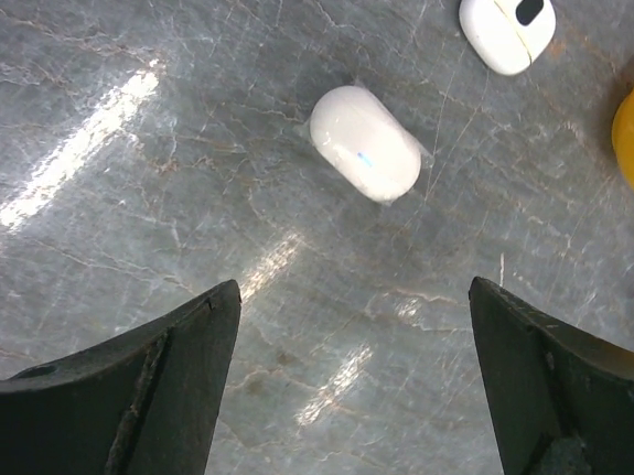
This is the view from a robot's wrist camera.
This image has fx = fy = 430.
[request] Distance of the white charging case at [508, 15] from the gripper fingertips (mm)? Format: JSON
[reply] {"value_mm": 169}
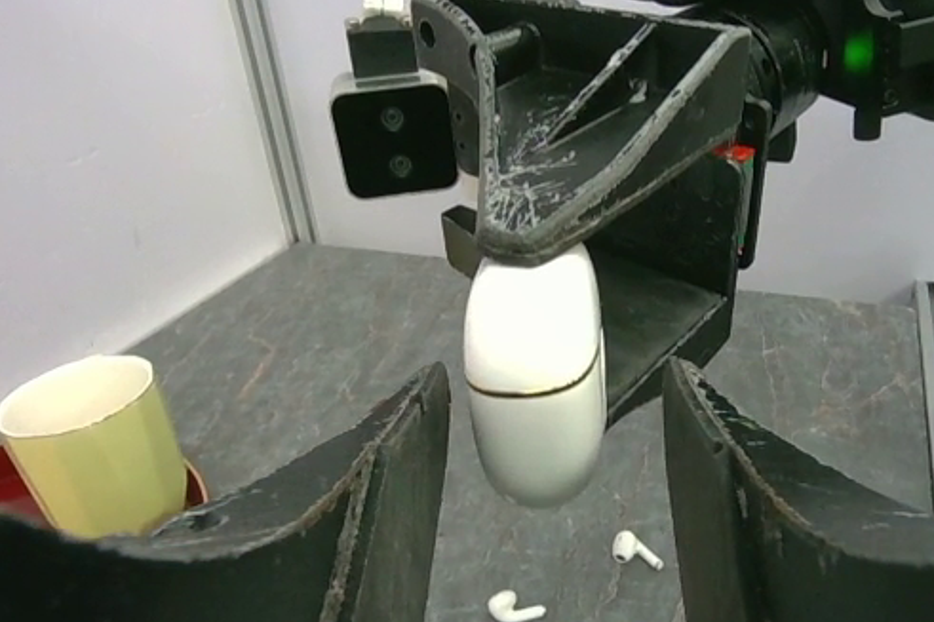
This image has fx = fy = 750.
[request] Distance of the earbud at [628, 546] from the gripper fingertips (mm)? Format: JSON
[reply] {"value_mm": 329}
